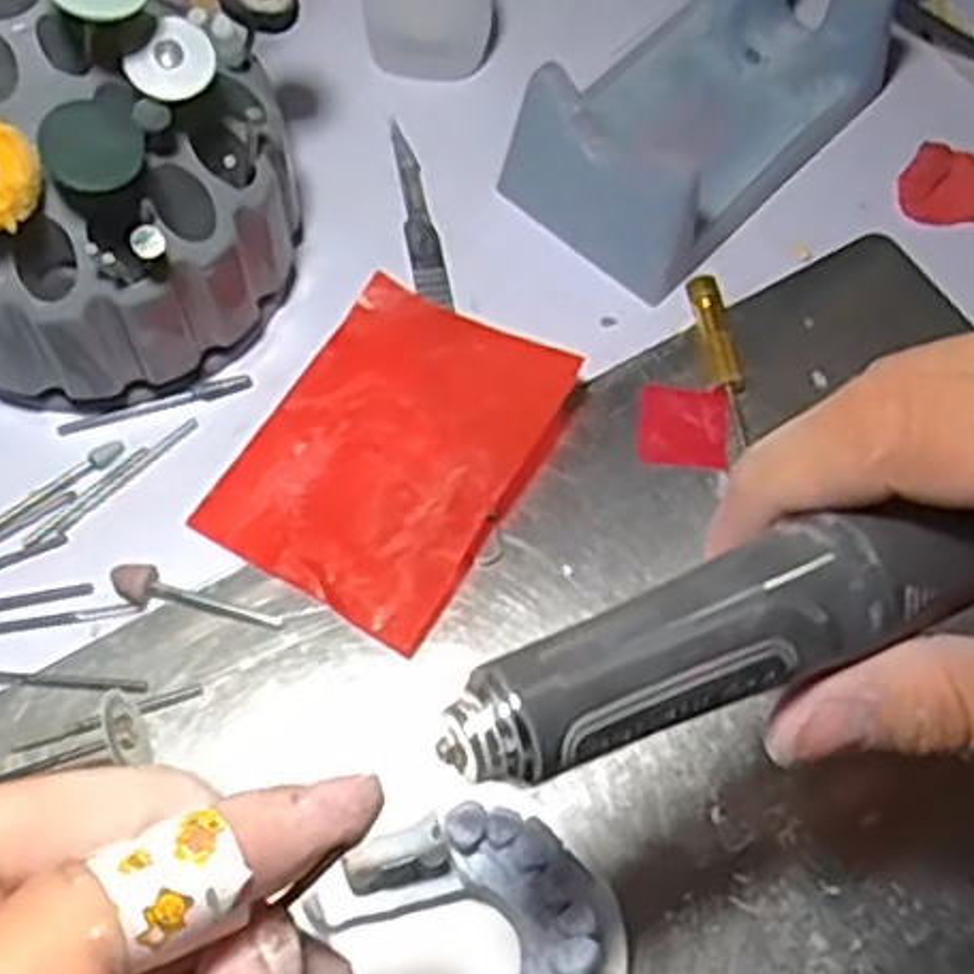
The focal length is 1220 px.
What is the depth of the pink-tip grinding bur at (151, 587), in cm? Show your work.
Endpoints: (114, 590), (280, 618)
True size ≈ 4.0 cm
Size in pixels = √((280 − 114)² + (618 − 590)²) = 168 px
Distance from the camera = focal length × true size ÷ size in pixels = 1220 × 4.0 ÷ 168 = 29.0 cm
